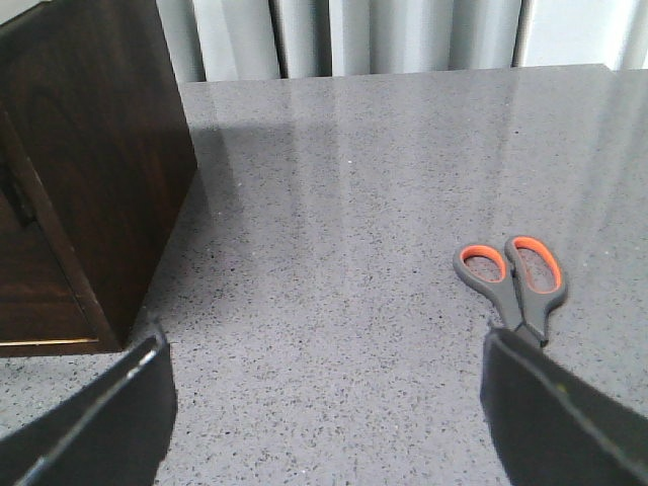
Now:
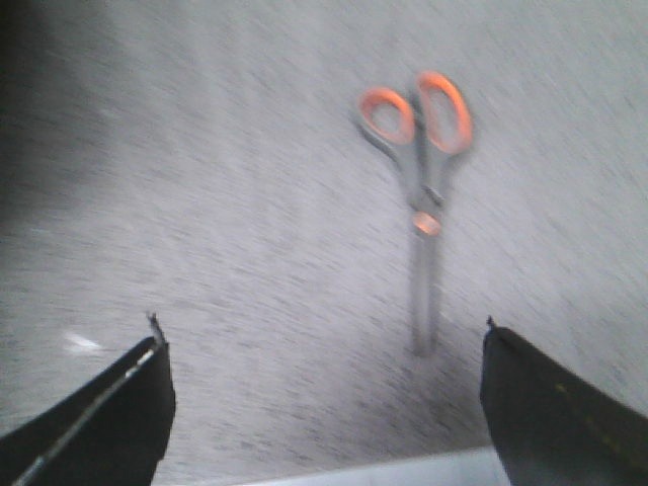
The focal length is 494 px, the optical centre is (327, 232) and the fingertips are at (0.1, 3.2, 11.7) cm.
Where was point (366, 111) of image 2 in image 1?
[463, 261]
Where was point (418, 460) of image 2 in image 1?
out of view
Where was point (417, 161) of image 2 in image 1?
[513, 299]
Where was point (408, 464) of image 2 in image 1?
out of view
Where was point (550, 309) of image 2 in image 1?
out of view
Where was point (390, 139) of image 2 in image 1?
[485, 279]
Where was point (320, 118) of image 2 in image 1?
[422, 265]
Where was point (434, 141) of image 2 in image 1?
[528, 285]
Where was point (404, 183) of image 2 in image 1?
[500, 317]
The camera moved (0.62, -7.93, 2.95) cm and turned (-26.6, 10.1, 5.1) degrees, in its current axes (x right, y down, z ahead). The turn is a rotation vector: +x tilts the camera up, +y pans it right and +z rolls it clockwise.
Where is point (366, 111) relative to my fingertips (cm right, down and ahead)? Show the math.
Match in image 1: (463, 261)
Lens distortion: small
With the camera's turn undone = (463, 261) rotated by (26.6, -10.1, -5.1) degrees = (371, 13)
Parallax in y = 13 - 111 = -98 px
Pixels from centre = 13 - 232 = -219 px
Depth = (focal length * move down - pixels from centre * move ahead) / parallax = (494 * (-7.93) - (-219) * 2.95) / (-98) = (-3917.42 - (-646.05)) / (-98) = -3271.37 / (-98) = 33.4 cm
Right of the camera = (x - centre x) * depth / focal length = (366 - 327) * 33.4 / 494 = 2.6 cm
Down from the camera = (y - centre y) * depth / focal length = (111 - 232) * 33.4 / 494 = -8.2 cm
From the fingertips = (right, down, depth) - fingertips = (2.6, -8.2, 33.4) - (0.1, 3.2, 11.7) = (2.5, -11.4, 21.7) cm
Between the fingers? no
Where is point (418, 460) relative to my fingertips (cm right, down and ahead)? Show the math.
Match in image 1: out of view, so can't triangulate
Depth ~ 25.2 cm
Right of the camera = (x - centre x) * depth / focal length = (418 - 327) * 25.2 / 494 = 4.6 cm
Down from the camera = (y - centre y) * depth / focal length = (460 - 232) * 25.2 / 494 = 11.6 cm
From the fingertips = (right, down, depth) - fingertips = (4.6, 11.6, 25.2) - (0.1, 3.2, 11.7) = (4.5, 8.4, 13.5) cm
Between the fingers? no
